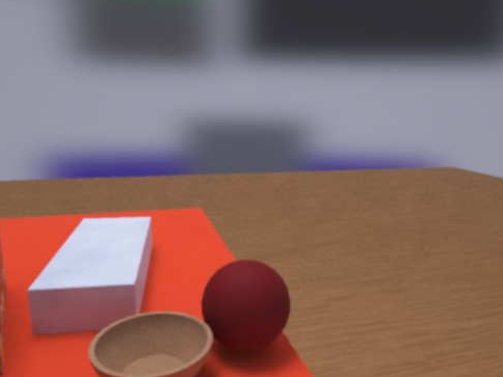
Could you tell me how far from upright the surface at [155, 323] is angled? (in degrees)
21

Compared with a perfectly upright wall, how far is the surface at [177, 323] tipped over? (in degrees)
19

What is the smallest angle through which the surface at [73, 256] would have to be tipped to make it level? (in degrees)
0

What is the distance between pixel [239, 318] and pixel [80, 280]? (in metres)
0.15

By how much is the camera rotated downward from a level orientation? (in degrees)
12

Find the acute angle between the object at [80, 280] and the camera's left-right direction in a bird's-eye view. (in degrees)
81

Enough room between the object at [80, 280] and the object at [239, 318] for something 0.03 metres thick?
yes

